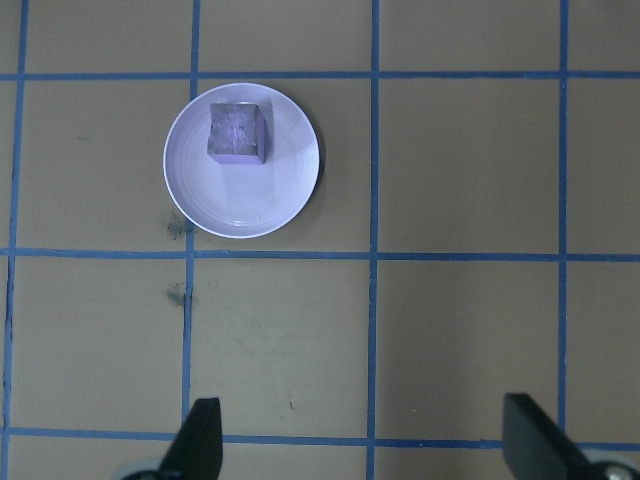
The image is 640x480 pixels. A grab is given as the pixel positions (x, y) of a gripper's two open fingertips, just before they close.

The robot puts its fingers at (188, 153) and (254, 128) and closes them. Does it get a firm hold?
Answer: No

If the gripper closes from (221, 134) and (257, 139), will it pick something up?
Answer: No

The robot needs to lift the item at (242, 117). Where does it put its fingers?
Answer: [[206, 135], [272, 138]]

